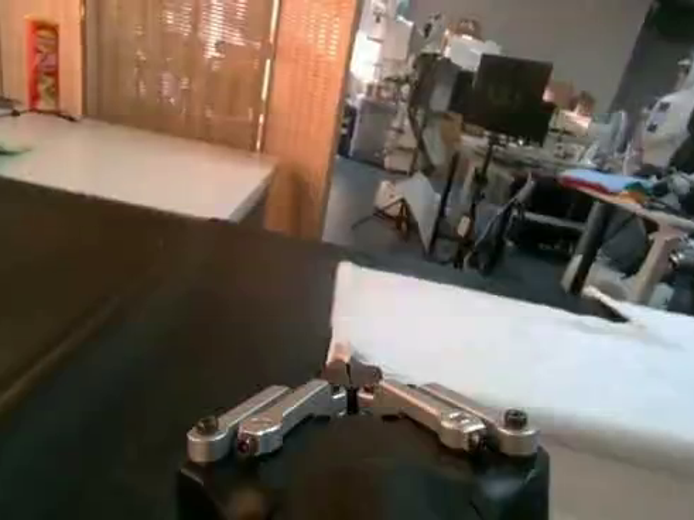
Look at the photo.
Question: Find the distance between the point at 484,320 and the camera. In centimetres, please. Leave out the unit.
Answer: 48.7

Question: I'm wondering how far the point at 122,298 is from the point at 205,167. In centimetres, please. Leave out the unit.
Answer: 58.9

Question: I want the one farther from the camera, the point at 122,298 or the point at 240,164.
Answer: point at 240,164

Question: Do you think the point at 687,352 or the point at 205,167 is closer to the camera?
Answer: point at 687,352

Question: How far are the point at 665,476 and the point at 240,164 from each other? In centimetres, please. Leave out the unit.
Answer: 89.8

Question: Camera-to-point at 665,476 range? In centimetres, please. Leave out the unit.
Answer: 33.3

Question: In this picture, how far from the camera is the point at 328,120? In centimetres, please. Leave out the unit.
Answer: 104.4

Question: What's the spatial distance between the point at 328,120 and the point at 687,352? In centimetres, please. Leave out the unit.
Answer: 78.5

